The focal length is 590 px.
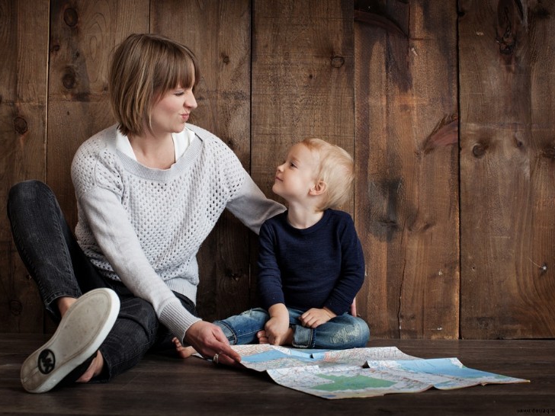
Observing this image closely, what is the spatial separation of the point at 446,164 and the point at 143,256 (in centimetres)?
93

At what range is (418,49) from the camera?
5.74ft

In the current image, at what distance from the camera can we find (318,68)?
5.72 feet

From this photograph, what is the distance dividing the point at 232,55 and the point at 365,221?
63 cm

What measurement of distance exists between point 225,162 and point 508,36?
0.92 metres

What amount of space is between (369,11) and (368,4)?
20 mm

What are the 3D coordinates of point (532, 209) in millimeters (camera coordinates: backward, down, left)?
(-1751, 3, -748)

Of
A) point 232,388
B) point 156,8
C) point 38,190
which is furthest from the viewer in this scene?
point 156,8

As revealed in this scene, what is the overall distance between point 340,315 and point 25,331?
930mm

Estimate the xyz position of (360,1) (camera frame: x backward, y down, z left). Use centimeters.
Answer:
(-175, -61, -24)

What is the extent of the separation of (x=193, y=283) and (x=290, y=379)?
0.59 meters

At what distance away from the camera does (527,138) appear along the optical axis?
1.75 meters

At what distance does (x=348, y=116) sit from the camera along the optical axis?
1746 mm

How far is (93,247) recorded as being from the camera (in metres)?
1.52

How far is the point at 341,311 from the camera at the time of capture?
1569mm

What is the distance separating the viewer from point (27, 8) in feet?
5.70

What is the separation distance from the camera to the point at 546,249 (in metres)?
1.75

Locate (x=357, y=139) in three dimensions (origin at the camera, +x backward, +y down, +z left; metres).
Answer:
(-1.75, -0.20, -0.24)

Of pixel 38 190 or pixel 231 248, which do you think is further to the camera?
pixel 231 248

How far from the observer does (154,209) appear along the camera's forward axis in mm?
1508

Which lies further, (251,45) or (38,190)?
(251,45)

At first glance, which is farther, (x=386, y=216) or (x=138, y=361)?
(x=386, y=216)

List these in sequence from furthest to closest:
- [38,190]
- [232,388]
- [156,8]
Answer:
1. [156,8]
2. [38,190]
3. [232,388]
